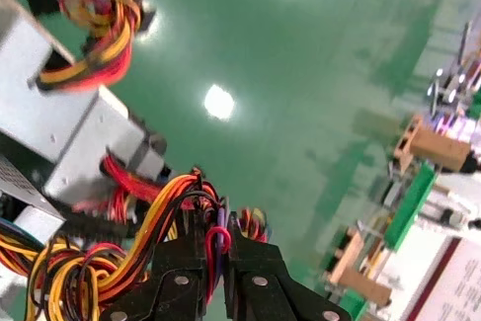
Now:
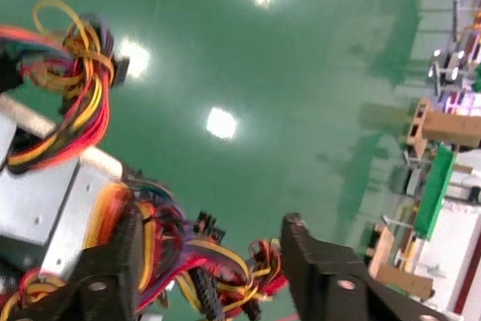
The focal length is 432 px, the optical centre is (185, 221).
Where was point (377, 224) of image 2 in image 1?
[350, 228]
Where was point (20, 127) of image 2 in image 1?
[54, 49]
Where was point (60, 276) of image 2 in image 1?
[62, 193]
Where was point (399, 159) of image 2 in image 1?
[383, 169]
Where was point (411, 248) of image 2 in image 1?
[377, 257]
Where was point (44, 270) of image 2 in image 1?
[50, 185]
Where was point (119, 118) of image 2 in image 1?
hidden
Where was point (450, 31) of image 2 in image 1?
[456, 53]
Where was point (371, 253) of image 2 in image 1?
[340, 255]
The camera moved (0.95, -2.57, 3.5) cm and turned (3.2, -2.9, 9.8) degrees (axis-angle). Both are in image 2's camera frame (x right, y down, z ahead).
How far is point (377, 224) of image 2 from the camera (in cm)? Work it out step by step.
In image 1: (350, 228)
Lens distortion: small
Without the rotation = (350, 228) rotated by (-3.2, 2.9, -9.8) degrees = (376, 222)
Disparity in y = 222 − 224 = -2 px, too small to triangulate
Depth ≈ 498.7 cm
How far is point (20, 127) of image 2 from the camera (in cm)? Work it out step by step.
In image 1: (54, 49)
Lens distortion: small
Without the rotation = (54, 49) rotated by (-3.2, 2.9, -9.8) degrees = (55, 101)
Disparity in x = 55 − 20 = 35 px
Pixels from centre = 55 − 185 = -130 px
Depth = (focal length × move right − pixels from centre × move ahead) ÷ disparity = (432 × 0.95 − (-130) × 3.5) ÷ 35 = (410.4 − (-455)) ÷ 35 = 865.4 ÷ 35 = 24.7 cm
